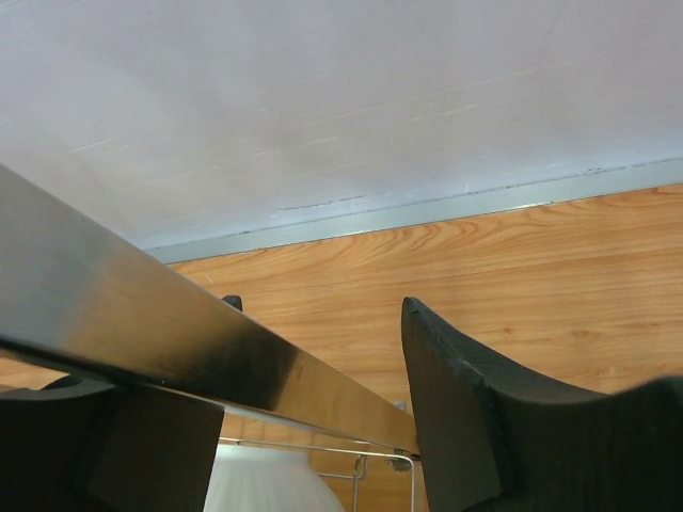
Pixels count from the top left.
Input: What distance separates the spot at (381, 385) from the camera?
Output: Somewhere near 0.301 m.
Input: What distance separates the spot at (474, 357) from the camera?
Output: Somewhere near 0.091 m.
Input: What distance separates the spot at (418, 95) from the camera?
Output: Somewhere near 0.268 m.
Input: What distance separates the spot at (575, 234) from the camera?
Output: Somewhere near 0.301 m.
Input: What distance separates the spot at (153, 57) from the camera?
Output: Somewhere near 0.244 m.
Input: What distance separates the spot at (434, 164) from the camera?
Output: Somewhere near 0.330 m.
